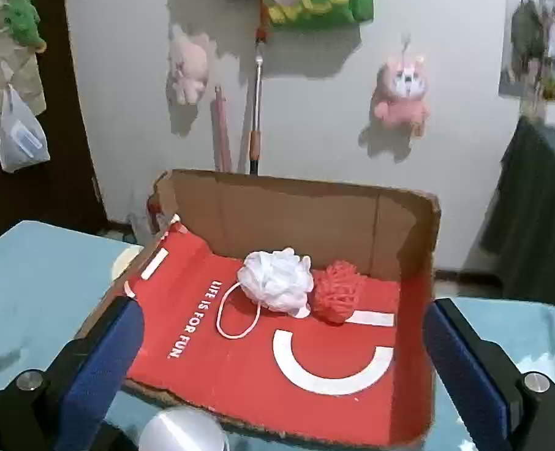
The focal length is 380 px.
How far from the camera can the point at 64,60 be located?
1.356 metres

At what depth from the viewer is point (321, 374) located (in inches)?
14.78

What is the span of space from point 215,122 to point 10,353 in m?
1.141

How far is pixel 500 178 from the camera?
1168mm

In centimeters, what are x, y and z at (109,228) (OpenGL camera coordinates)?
(-88.6, -2.5, -186.1)

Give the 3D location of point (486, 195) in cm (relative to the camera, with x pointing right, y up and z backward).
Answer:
(75.5, 9.7, -122.0)

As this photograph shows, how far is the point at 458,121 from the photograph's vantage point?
3.660 feet

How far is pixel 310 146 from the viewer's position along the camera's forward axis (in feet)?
4.363

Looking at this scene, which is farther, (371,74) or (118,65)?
(118,65)

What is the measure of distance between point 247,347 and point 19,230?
0.542 meters

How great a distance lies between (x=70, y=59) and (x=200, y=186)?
1.395 m

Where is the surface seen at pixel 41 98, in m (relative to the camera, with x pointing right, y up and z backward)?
(-0.971, 0.502, -1.270)

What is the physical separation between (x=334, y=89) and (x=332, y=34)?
0.188 meters

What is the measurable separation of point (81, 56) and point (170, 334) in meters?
1.501

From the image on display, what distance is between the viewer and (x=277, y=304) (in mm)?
423

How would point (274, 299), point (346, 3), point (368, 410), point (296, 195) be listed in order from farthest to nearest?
point (346, 3) → point (296, 195) → point (274, 299) → point (368, 410)

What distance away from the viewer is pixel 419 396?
30.7 centimetres

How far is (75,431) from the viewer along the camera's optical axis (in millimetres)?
67

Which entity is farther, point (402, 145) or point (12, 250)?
point (402, 145)

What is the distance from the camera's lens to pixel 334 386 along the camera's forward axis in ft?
1.181

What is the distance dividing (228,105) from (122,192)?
0.760m

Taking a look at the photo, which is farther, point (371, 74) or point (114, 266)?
point (371, 74)

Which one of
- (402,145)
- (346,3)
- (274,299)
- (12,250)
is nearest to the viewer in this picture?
(274,299)
